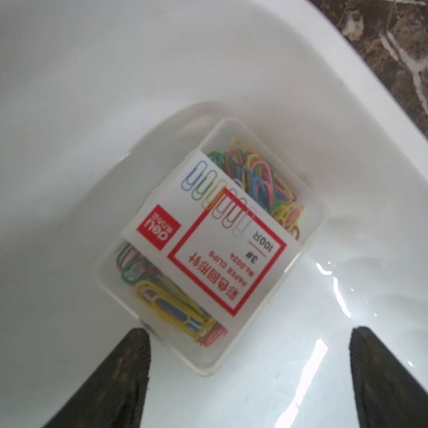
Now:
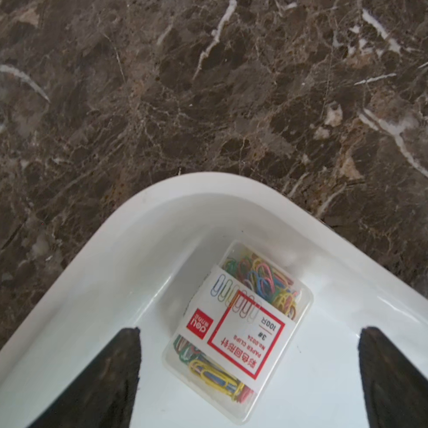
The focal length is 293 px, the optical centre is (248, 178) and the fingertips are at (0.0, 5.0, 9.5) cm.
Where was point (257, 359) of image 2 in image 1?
[240, 288]
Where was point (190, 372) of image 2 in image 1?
[136, 298]
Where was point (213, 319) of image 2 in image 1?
[180, 224]
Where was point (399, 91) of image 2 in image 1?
[426, 24]
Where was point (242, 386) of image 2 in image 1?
[212, 323]
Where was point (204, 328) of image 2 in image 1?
[164, 234]
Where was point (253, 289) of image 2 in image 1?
[245, 191]
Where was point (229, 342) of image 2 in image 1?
[201, 259]
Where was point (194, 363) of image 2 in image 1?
[143, 286]
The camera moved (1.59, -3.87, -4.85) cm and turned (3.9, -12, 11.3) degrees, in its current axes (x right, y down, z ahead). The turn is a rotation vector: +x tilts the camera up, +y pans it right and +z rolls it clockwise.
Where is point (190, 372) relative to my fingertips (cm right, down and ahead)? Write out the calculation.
Same point in image 1: (136, 298)
Lens distortion: small, but non-square pixels can throw off triangulation
Depth ≈ 14.5 cm
Right of the camera ≈ -2.9 cm
Down from the camera ≈ 9.0 cm
Offset = (right, down, depth) − fingertips = (-2.9, 9.0, 14.5) − (0.0, 5.0, 9.5) = (-2.9, 4.0, 5.0) cm
Between the fingers? no
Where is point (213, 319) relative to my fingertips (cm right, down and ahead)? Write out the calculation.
Same point in image 1: (180, 224)
Lens distortion: small, but non-square pixels can throw off triangulation
Depth ≈ 14.7 cm
Right of the camera ≈ -1.8 cm
Down from the camera ≈ 6.6 cm
Offset = (right, down, depth) − fingertips = (-1.8, 6.6, 14.7) − (0.0, 5.0, 9.5) = (-1.8, 1.6, 5.2) cm
Between the fingers? no
